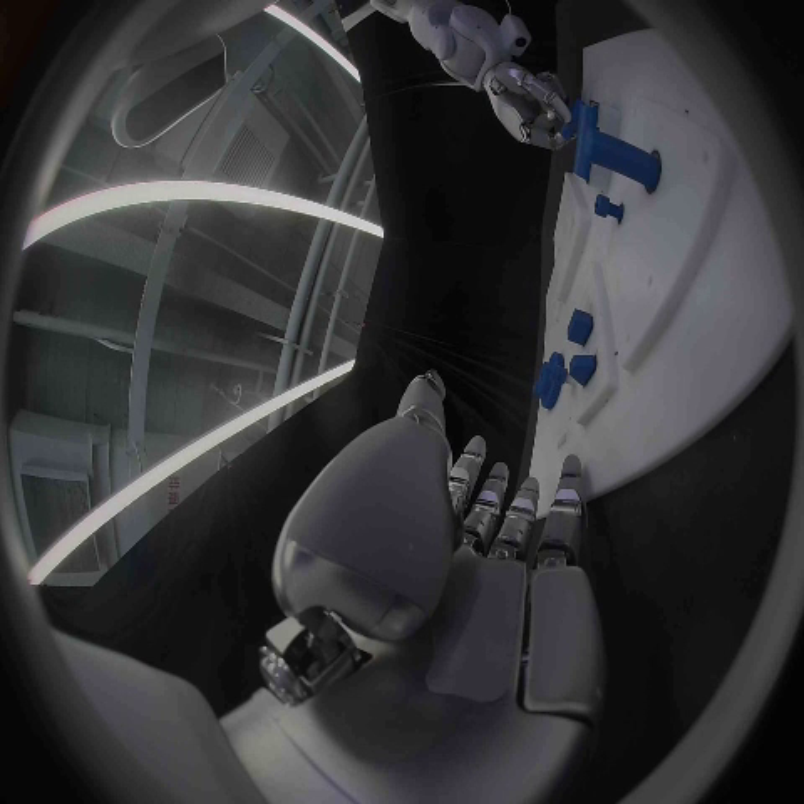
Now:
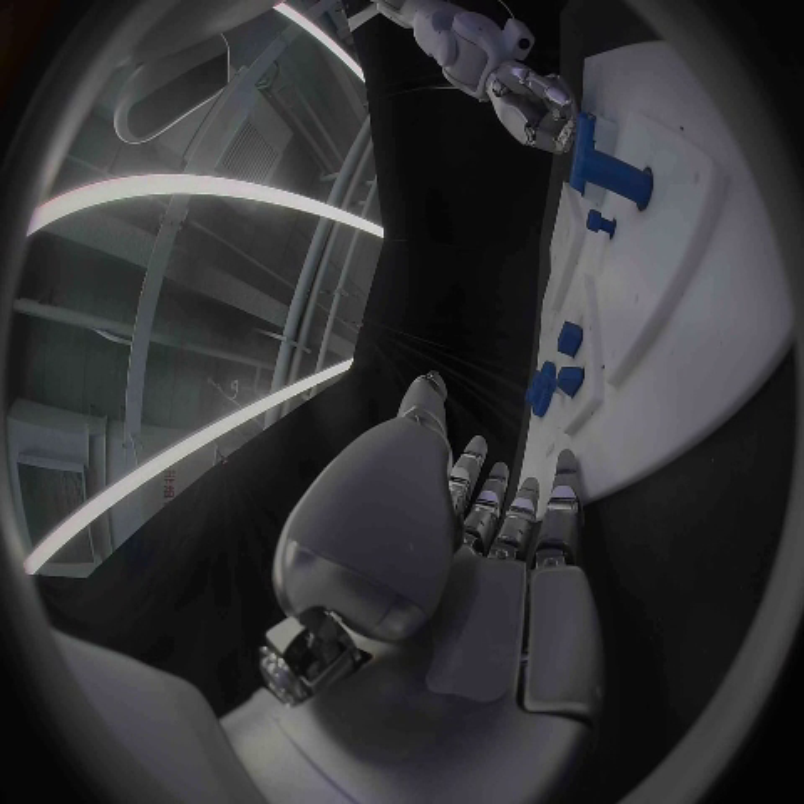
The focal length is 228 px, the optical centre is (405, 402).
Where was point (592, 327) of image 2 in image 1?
[602, 314]
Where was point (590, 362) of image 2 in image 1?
[602, 349]
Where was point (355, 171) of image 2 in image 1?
[353, 172]
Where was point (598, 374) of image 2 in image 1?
[612, 361]
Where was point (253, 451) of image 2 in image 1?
[257, 454]
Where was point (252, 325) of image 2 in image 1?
[253, 329]
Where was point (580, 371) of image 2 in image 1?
[592, 358]
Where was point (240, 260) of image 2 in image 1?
[240, 265]
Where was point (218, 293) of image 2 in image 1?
[219, 299]
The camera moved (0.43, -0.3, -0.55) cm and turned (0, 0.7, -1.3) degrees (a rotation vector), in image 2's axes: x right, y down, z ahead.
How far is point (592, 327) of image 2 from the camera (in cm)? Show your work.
Same point in image 1: (602, 314)
Lens distortion: too large to triangulate
Estimated depth ≈ 11.5 cm
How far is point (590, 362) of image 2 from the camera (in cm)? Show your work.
Same point in image 1: (602, 349)
Lens distortion: too large to triangulate
Estimated depth ≈ 10.9 cm
